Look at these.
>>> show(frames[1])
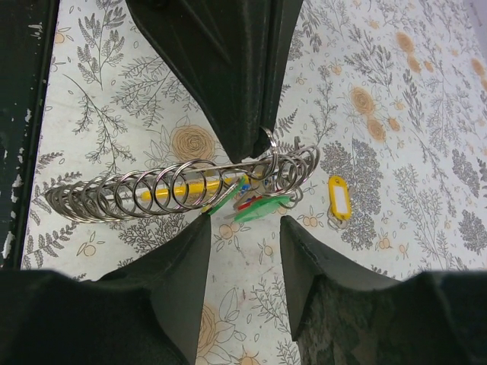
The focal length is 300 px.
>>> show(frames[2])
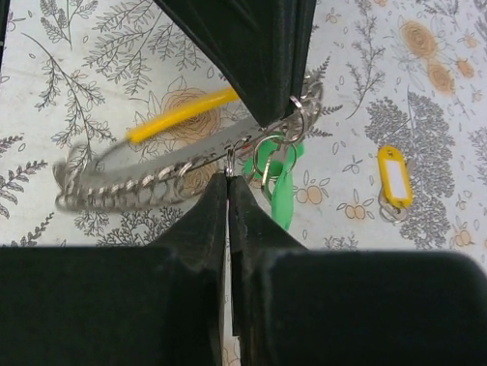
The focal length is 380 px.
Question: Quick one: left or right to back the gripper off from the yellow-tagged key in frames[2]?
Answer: left

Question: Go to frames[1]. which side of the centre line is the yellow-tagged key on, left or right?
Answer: right

